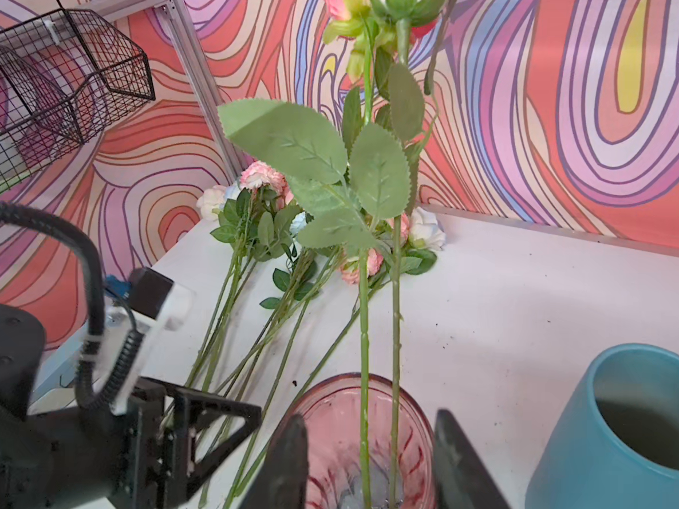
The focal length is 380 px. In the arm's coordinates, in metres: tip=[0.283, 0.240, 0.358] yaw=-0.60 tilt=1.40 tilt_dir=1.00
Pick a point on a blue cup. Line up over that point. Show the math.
Blue cup: pixel (632, 465)
Going straight down, the gripper lands: below the picture
Error right in the picture ≈ 0.113 m
Error up in the picture ≈ 0.040 m
Picture right, in the arm's axes = (cos(yaw), sin(yaw)) = (cos(-0.60), sin(-0.60)) = (0.825, -0.565)
Picture up, in the arm's axes = (-sin(yaw), cos(yaw)) = (0.565, 0.825)
Move = error right * picture right + error up * picture up = 0.113 * (0.825, -0.565) + 0.040 * (0.565, 0.825) = (0.116, -0.031) m
New position = tip + move = (0.283, 0.240) + (0.116, -0.031) = (0.399, 0.209) m
Distance to move = sqrt(0.116^2 + (-0.031)^2) = 0.120 m
Lined up to begin with (within 0.02 m)? 0.120 >= 0.02, so no
